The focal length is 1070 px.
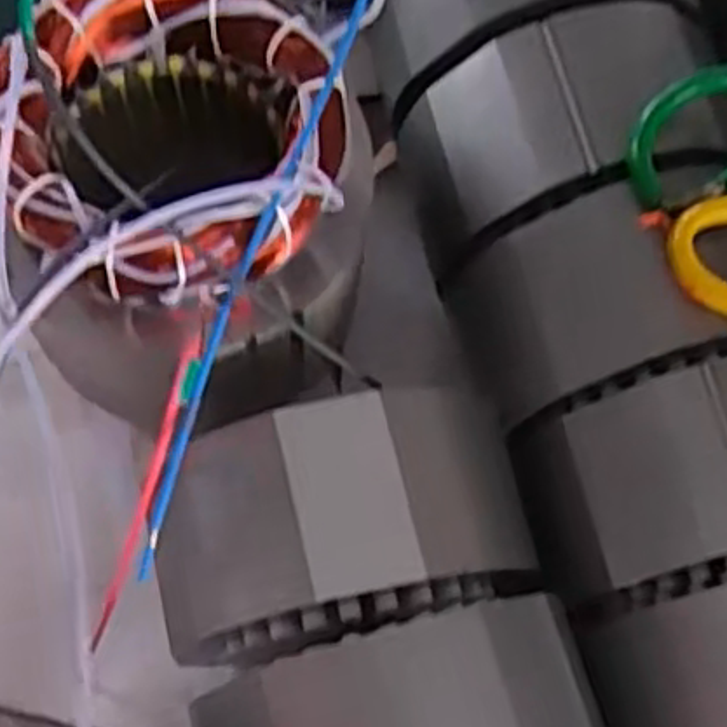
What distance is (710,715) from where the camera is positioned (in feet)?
1.24

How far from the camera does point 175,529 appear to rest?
0.39 m

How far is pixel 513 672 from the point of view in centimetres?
36.1

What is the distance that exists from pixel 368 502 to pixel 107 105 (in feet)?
0.66

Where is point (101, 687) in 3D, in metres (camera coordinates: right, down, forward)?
(-0.121, 0.150, 0.489)

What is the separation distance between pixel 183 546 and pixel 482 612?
0.362ft

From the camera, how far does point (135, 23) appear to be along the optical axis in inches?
16.80

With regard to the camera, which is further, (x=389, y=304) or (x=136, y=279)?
(x=389, y=304)

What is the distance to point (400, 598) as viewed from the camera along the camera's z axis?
0.39 metres

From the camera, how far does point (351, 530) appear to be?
374 millimetres

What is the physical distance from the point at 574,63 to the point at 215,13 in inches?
6.06

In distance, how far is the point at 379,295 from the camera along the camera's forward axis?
0.57m

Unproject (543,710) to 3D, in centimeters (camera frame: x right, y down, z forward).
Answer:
(6.1, 11.8, 36.0)

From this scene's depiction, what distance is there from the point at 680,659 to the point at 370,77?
0.35 m

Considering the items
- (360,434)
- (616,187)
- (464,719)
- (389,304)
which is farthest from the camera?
(389,304)

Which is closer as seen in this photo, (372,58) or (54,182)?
(54,182)

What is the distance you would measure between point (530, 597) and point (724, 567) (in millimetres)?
76

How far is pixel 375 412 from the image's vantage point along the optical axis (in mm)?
386

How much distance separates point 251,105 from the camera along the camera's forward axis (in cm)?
44.5

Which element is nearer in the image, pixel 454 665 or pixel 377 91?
pixel 454 665

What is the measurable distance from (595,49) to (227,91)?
6.14 inches

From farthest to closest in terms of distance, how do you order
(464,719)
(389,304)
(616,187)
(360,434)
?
(389,304)
(616,187)
(360,434)
(464,719)

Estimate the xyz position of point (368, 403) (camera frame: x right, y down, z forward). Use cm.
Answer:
(0.2, 1.5, 38.7)
